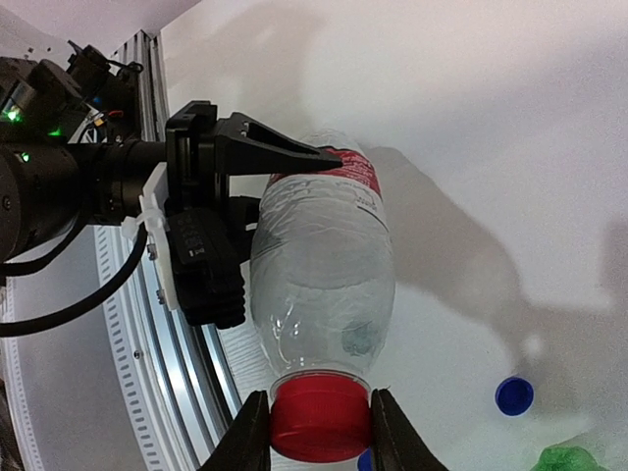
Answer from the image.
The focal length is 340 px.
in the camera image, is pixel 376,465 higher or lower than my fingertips lower
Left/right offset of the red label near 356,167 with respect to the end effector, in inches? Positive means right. +1.0
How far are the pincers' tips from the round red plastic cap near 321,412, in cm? 1.1
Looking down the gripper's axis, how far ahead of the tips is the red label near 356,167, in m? 0.135
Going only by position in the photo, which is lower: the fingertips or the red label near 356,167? the fingertips
